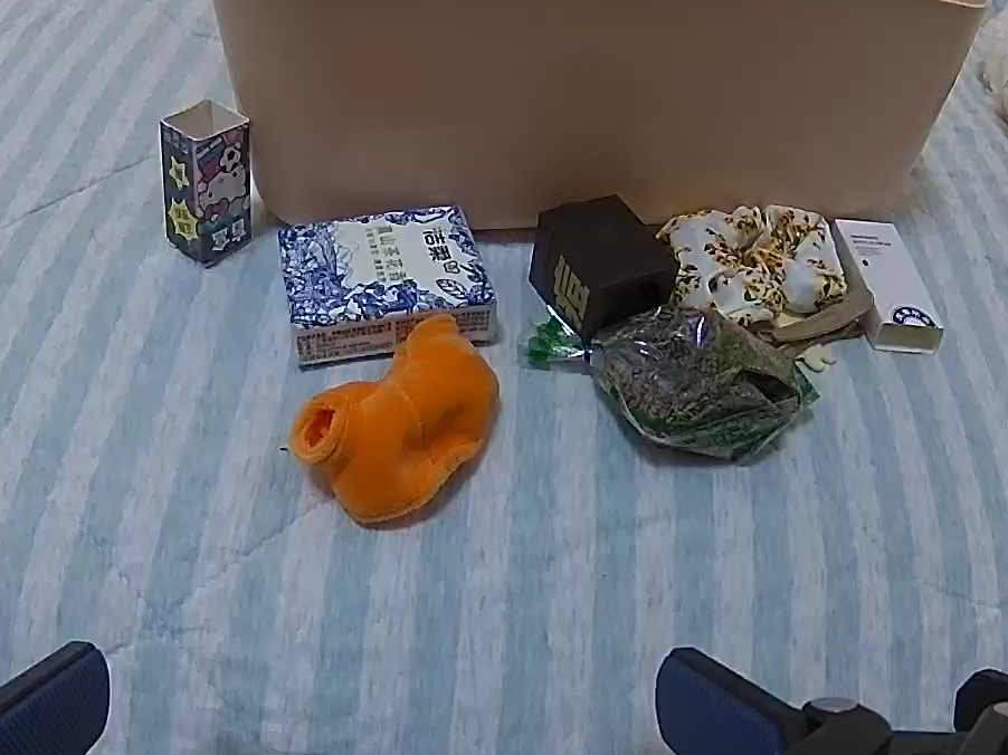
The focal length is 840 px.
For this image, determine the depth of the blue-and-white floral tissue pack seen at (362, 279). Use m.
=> 0.252 metres
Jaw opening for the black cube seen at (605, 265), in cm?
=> 4.5 centimetres
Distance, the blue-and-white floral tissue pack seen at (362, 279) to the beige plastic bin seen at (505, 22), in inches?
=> 3.5 inches
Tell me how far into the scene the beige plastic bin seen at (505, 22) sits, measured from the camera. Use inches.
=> 8.5 inches
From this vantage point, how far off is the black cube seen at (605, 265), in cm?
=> 24.9 centimetres
